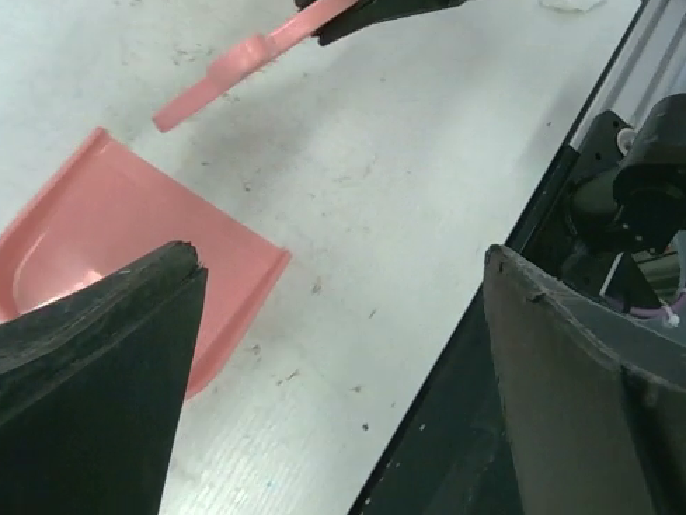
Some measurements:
Query: Is the pink dustpan located at (112, 209) on the left or right of the gripper as seen in the photo? Reply in plain English.
Result: From the hand's current position, the pink dustpan located at (112, 209) is to the left.
Query: would 3 inches of forward travel leave the gripper short of the pink dustpan located at (112, 209)
Result: yep
